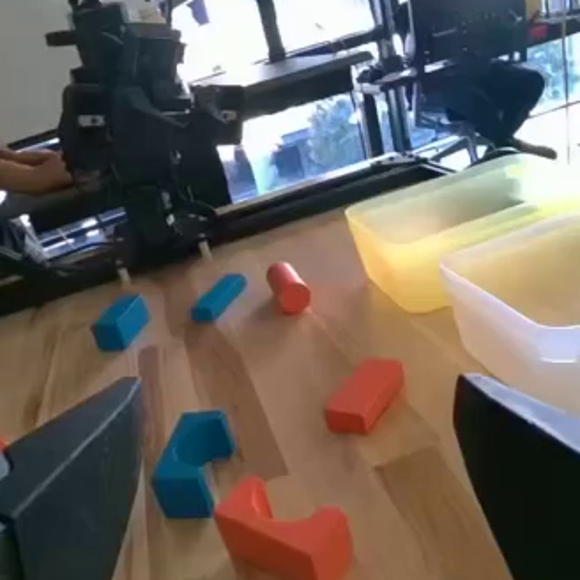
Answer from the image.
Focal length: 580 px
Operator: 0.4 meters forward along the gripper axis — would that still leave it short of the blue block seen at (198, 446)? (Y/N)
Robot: N.
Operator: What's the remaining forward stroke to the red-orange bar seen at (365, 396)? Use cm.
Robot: 22.5
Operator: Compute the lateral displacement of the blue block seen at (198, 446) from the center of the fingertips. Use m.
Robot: left by 0.043
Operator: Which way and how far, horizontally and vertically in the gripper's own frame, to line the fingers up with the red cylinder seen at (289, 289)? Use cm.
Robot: right by 2.4 and down by 11.7
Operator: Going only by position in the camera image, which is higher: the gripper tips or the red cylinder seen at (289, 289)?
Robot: The red cylinder seen at (289, 289).
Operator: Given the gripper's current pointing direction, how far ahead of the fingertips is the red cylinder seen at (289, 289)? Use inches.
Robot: 15.6
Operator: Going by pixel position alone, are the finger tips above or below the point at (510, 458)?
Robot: Above.
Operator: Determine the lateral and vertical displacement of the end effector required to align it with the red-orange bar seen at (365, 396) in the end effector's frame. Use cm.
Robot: right by 6.2 and down by 12.9
